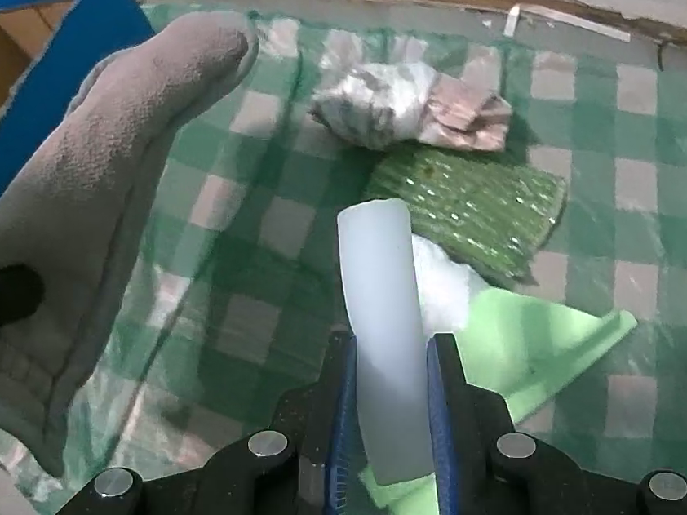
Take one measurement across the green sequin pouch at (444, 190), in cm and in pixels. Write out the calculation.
Real span ≈ 11.0 cm
Opposite edges: (380, 158), (547, 241)
Span in the image = √((547 - 380)² + (241 - 158)²) = 186 px
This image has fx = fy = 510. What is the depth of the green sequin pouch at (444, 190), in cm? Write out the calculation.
Depth = focal length × real span / span in the image = 510 × 11.0 / 186 = 30.2 cm
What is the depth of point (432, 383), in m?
0.107
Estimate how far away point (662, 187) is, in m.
0.290
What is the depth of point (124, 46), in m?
0.313
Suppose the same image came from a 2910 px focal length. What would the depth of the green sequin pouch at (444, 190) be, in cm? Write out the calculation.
Depth = focal length × real span / span in the image = 2910 × 11.0 / 186 = 172.1 cm
